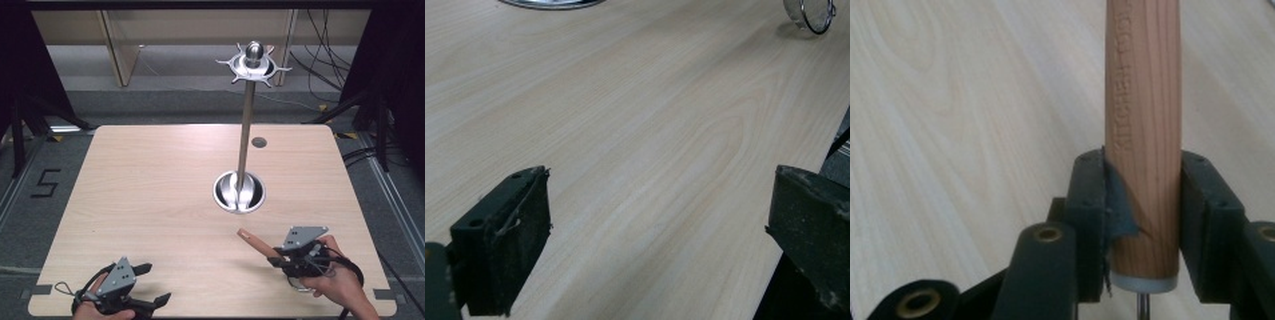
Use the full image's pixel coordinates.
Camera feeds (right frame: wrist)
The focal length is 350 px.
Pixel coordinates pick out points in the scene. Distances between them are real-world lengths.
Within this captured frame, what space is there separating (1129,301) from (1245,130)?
3.80 inches

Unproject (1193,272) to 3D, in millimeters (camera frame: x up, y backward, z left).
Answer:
(-25, -76, -30)

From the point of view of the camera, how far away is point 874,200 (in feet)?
0.531

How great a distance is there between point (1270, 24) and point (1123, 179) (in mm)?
161

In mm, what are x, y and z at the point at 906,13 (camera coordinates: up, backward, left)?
(80, -200, 84)

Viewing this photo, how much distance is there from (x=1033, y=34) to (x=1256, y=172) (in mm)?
134

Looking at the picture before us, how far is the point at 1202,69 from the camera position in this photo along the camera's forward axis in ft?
0.572

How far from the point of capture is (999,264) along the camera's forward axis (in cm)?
14.7

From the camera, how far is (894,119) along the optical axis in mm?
176

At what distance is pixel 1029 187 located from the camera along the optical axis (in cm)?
15.8

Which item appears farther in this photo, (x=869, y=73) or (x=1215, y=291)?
(x=869, y=73)

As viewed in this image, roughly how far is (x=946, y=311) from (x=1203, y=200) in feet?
0.173

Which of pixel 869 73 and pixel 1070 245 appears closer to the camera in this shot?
pixel 1070 245

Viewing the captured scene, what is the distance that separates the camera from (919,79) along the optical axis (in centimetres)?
18.4

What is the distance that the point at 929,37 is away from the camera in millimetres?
193

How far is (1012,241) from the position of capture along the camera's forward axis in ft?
0.493

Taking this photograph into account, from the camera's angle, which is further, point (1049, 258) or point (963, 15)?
point (963, 15)
